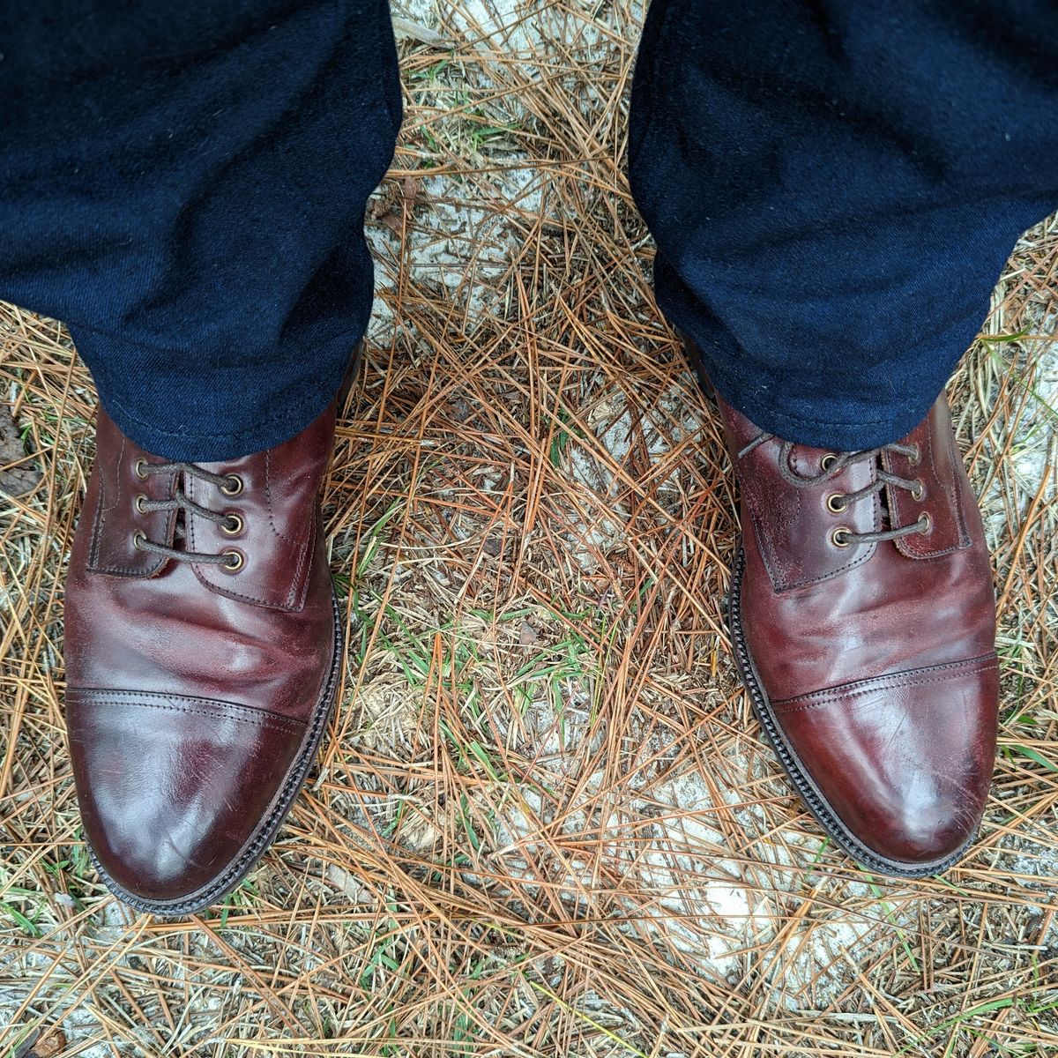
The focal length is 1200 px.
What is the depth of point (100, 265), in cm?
35.4
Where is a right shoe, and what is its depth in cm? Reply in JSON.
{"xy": [197, 658], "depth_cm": 47.1}
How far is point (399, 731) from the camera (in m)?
0.518
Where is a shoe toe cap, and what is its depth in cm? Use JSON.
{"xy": [175, 792], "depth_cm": 46.6}
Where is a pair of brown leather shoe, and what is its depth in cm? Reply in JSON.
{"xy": [269, 651], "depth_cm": 47.9}
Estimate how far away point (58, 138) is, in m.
0.333
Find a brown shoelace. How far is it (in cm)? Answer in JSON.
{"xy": [853, 497], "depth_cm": 46.6}
